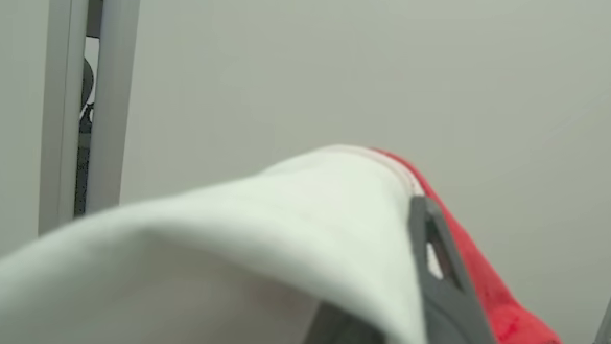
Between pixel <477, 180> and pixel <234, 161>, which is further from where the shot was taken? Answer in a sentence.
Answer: I think pixel <477, 180>.
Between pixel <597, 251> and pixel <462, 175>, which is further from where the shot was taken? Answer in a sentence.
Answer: I think pixel <597, 251>.
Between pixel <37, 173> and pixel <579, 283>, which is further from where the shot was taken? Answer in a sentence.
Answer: I think pixel <579, 283>.
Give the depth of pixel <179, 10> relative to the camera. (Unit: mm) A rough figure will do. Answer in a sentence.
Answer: I'd estimate 583 mm.
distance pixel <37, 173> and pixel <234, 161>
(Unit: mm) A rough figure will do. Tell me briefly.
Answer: Estimated: 207 mm.
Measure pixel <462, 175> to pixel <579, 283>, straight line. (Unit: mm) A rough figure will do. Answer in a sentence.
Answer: I'd say 458 mm.
